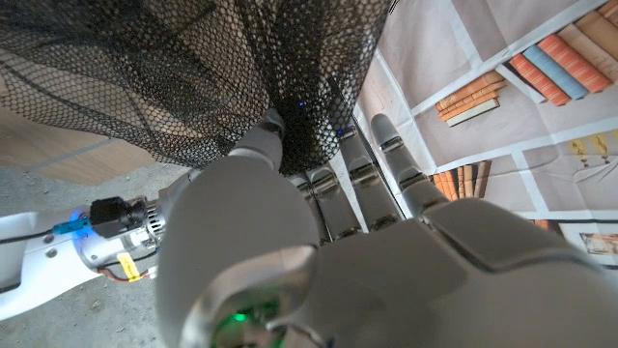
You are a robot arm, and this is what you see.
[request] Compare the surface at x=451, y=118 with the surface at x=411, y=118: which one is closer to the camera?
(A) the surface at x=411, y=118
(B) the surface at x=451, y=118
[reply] B
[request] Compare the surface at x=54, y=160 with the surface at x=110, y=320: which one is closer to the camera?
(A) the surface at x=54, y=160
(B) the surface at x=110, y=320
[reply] A
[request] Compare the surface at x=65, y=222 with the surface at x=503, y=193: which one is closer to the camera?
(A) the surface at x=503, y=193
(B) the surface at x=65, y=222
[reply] B
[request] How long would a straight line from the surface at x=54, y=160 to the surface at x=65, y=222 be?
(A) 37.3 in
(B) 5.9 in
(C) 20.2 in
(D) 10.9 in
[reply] D
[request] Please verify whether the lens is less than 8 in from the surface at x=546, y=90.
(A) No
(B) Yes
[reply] A
